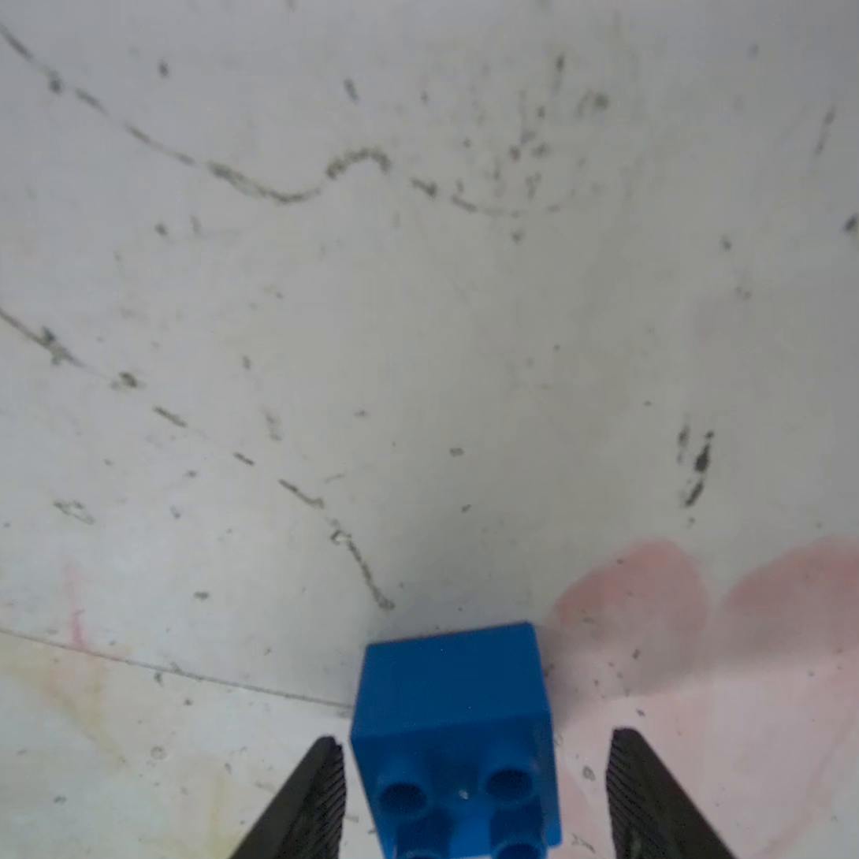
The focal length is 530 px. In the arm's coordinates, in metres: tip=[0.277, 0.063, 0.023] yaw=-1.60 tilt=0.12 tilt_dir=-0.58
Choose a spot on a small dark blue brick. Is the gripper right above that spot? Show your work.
Small dark blue brick: pixel (455, 760)
Spot straight below the gripper: (474, 764)
Error right in the picture ≈ -0.003 m
Error up in the picture ≈ 0.008 m
Picture right, in the arm's axes = (cos(yaw), sin(yaw)) = (cos(-1.60), sin(-1.60)) = (-0.029, -1.000)
Picture up, in the arm's axes = (-sin(yaw), cos(yaw)) = (1.000, -0.029)
Move = error right · picture right + error up · picture up = -0.003 · (-0.029, -1.000) + 0.008 · (1.000, -0.029) = (0.008, 0.003) m
New position = tip + move = (0.277, 0.063) + (0.008, 0.003) = (0.285, 0.066) m
Distance to move = √(0.008² + 0.003²) = 0.009 m
Lined up (within 0.02 m)? 0.009 < 0.02, so yes
